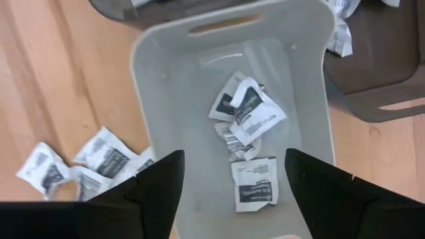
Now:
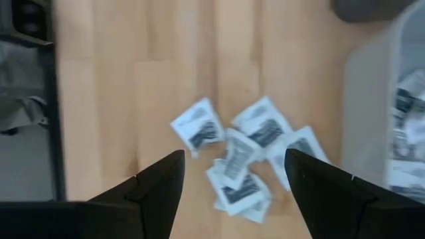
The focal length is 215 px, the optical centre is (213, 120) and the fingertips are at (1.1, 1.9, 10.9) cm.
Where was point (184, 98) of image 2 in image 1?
[23, 147]
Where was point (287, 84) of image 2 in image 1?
[119, 112]
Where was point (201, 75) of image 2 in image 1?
[33, 120]
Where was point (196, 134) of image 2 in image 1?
[45, 179]
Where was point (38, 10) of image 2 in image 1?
out of view
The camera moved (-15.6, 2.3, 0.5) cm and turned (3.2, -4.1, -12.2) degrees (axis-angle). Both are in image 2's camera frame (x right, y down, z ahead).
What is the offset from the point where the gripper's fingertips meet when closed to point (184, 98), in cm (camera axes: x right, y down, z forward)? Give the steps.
Same point in image 1: (23, 147)
Lens distortion: small
Corrected for the turn = (23, 147) rotated by (-3.2, 4.1, 12.2) degrees = (46, 120)
Parallax in x = 46 − 184 = -138 px
Pixels from centre = 46 − 213 = -167 px
Depth = (focal length × move right − pixels from centre × move ahead) / parallax = (215 × (-15.6) − (-167) × 0.5) / (-138) = (-3354 − (-83.5)) / (-138) = -3270.5 / (-138) = 23.7 cm
Right of the camera = (x − centre x) × depth / focal length = (184 − 213) × 23.7 / 215 = -3.2 cm
Down from the camera = (y − centre y) × depth / focal length = (98 − 120) × 23.7 / 215 = -2.4 cm
From the fingertips = (right, down, depth) − fingertips = (-3.2, -2.4, 23.7) − (1.1, 1.9, 10.9) = (-4.3, -4.3, 12.8) cm
Would the fingertips close on that exact spot? no
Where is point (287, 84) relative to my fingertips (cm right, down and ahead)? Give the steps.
Same point in image 1: (119, 112)
Lens distortion: small
Corrected for the turn = (119, 112) rotated by (-3.2, 4.1, 12.2) degrees = (139, 106)
Parallax in x = 139 − 287 = -148 px
Pixels from centre = 139 − 213 = -74 px
Depth = (focal length × move right − pixels from centre × move ahead) / parallax = (215 × (-15.6) − (-74) × 0.5) / (-148) = (-3354 − (-37)) / (-148) = -3317 / (-148) = 22.4 cm
Right of the camera = (x − centre x) × depth / focal length = (287 − 213) × 22.4 / 215 = 7.7 cm
Down from the camera = (y − centre y) × depth / focal length = (84 − 120) × 22.4 / 215 = -3.8 cm
From the fingertips = (right, down, depth) − fingertips = (7.7, -3.8, 22.4) − (1.1, 1.9, 10.9) = (6.6, -5.7, 11.5) cm
Would the fingertips close on that exact spot? no
